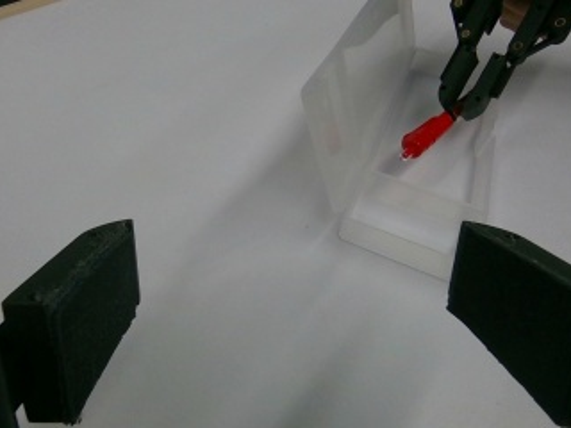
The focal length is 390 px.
How far from the camera would you say pixel 261,391 is (meters)? No need to be exact.
Answer: The camera sees pixel 261,391 at a depth of 0.17 metres.
Tell me which of pixel 102,47 and pixel 95,189 sits nearer to the lens.
Answer: Looking at pixel 102,47 and pixel 95,189, what sits nearer the lens is pixel 95,189.
The pen at 425,138 is how far from the camera (meters)? No need to be exact.
Answer: The pen at 425,138 has a depth from the camera of 0.24 metres.
Tell which is farther away: pixel 379,391 or the box at 418,191.
Answer: Between pixel 379,391 and the box at 418,191, the greater distance from the camera belongs to the box at 418,191.
What's the distance from my viewpoint to pixel 65,61 (meters)? No need to be exact.
Answer: Along the camera's viewing axis, pixel 65,61 is 0.32 metres out.
Please estimate how far pixel 65,61 lies from pixel 95,189. (Unit: meters) No need to be exact.
Answer: As the crow flies, pixel 65,61 to pixel 95,189 is 0.16 metres.
Who is nearer to the camera, pixel 372,403 or pixel 40,129?
Answer: Between pixel 372,403 and pixel 40,129, the one more in the foreground is pixel 372,403.
